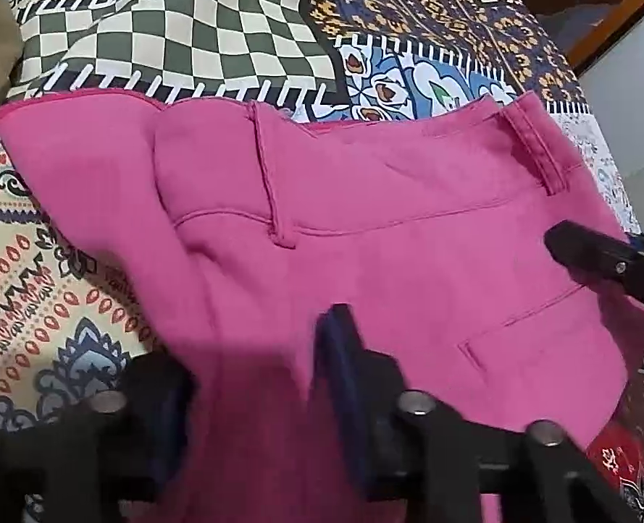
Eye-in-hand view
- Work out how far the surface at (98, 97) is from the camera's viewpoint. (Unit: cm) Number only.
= 12.8
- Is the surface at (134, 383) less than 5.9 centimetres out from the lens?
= no
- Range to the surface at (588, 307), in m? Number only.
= 0.186
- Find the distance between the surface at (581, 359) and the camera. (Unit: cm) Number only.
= 17.4
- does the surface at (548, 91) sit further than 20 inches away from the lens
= no
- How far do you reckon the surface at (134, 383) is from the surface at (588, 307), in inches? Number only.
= 7.7
